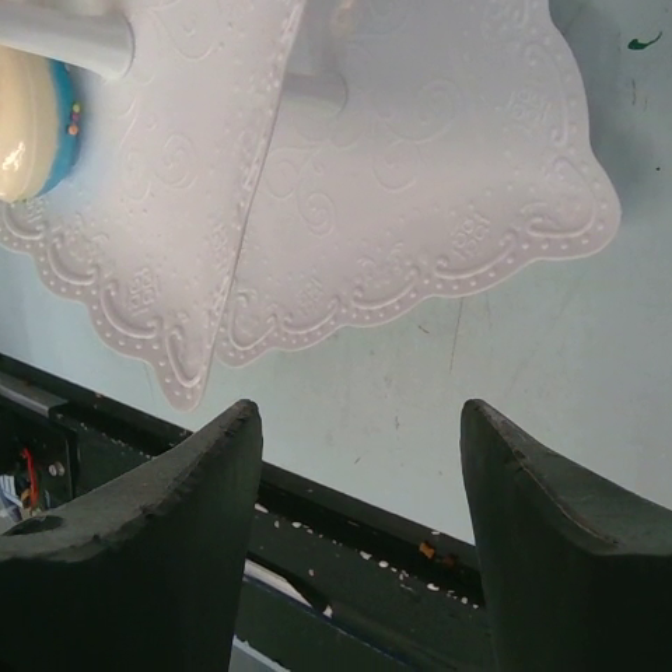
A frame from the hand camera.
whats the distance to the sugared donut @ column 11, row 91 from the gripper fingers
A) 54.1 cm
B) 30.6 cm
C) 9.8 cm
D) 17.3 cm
D
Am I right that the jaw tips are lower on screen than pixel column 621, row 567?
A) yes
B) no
B
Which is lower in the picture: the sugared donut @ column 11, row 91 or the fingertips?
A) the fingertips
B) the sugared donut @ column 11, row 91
A
